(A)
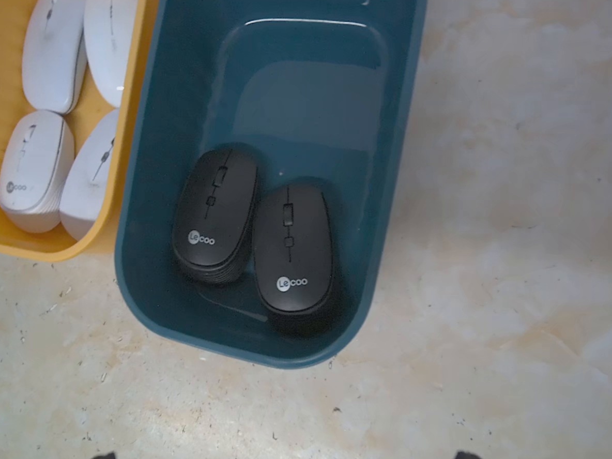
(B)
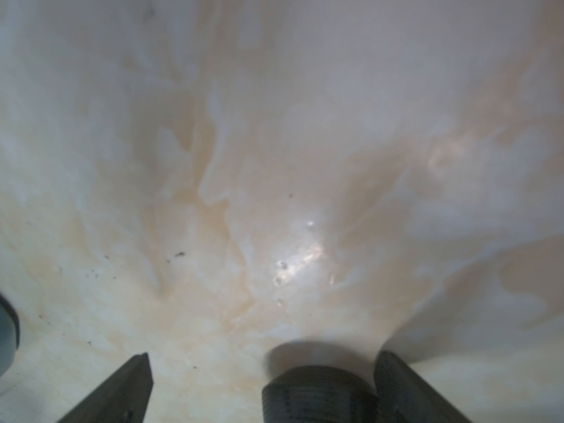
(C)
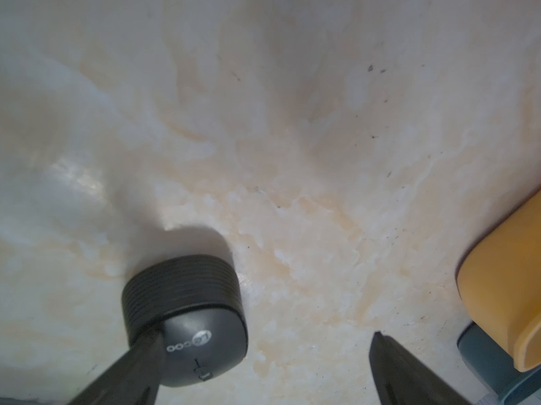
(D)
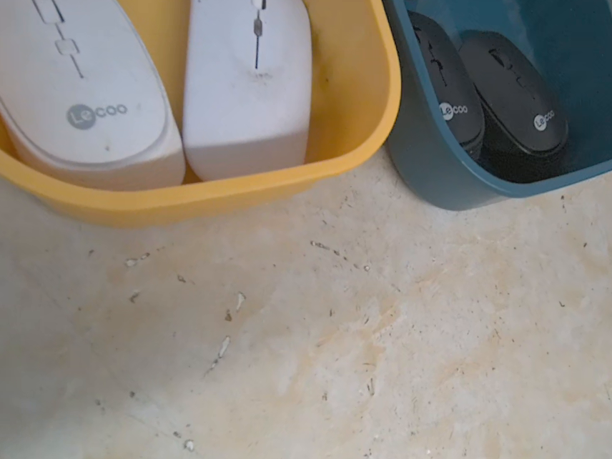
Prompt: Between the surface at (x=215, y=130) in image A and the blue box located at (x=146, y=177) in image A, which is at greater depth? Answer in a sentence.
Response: The surface at (x=215, y=130) in image A is more distant.

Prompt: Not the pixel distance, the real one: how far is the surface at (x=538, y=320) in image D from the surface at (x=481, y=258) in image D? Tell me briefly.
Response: roughly 57 millimetres

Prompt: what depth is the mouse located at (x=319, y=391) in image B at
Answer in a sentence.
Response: It's about 94 millimetres away.

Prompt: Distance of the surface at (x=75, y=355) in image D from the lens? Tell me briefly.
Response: 212 millimetres from the camera.

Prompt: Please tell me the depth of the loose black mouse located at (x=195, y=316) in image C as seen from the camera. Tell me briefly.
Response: Around 99 millimetres.

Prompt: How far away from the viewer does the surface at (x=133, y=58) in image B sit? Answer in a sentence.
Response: The surface at (x=133, y=58) in image B sits about 59 millimetres away.

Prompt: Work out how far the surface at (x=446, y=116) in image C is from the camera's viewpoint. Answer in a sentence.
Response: That's 140 millimetres.

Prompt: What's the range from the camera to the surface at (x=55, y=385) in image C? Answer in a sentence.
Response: That's 118 millimetres.

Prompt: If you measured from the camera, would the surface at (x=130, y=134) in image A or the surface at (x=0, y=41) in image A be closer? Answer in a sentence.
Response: The surface at (x=130, y=134) in image A is closest.

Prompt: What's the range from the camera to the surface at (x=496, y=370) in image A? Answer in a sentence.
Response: The depth is 229 millimetres.

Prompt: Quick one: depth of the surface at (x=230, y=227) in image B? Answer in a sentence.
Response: That's 77 millimetres.

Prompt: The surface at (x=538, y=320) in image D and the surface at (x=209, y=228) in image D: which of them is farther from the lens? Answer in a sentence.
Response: I think the surface at (x=538, y=320) in image D.

